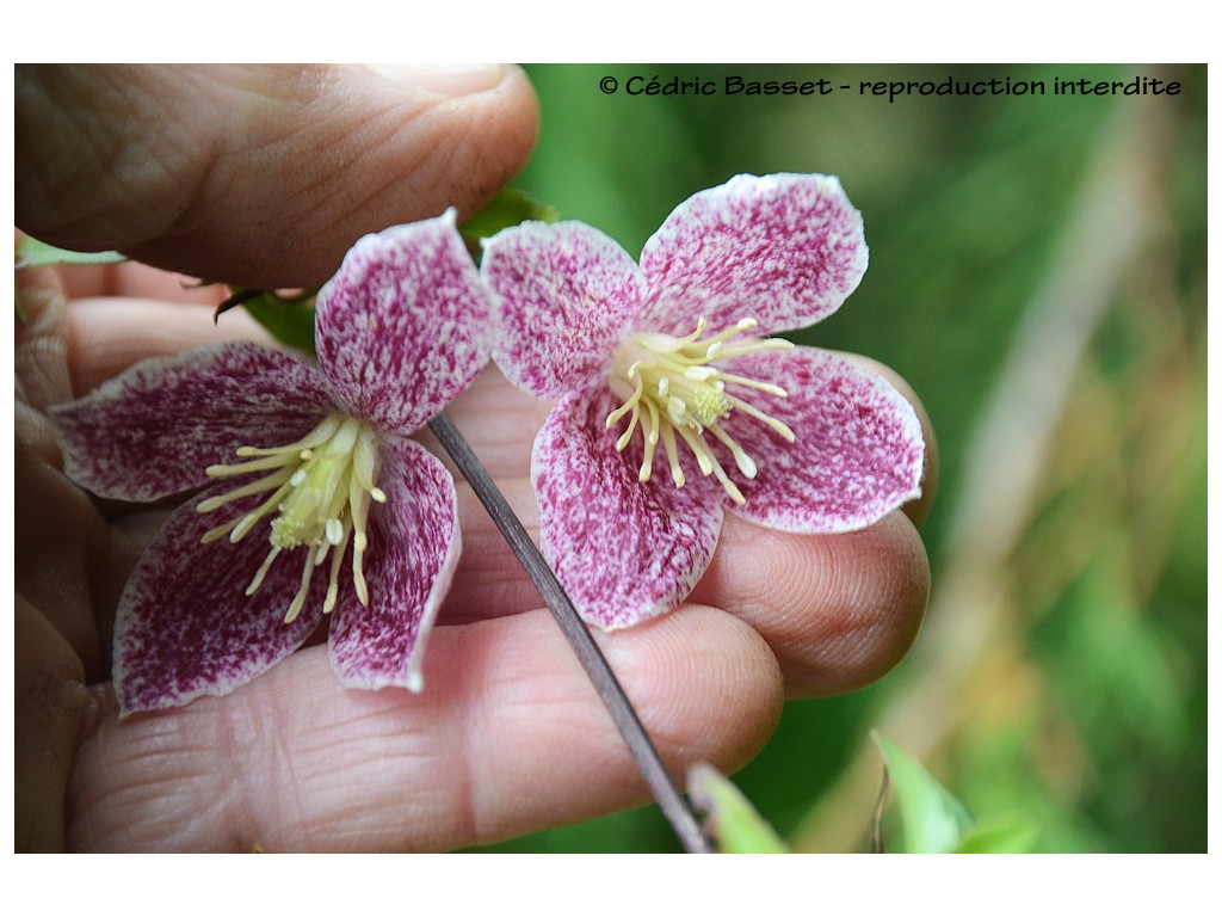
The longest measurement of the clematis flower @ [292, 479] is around 5.7 cm.
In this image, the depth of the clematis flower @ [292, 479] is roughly 17.9 cm.
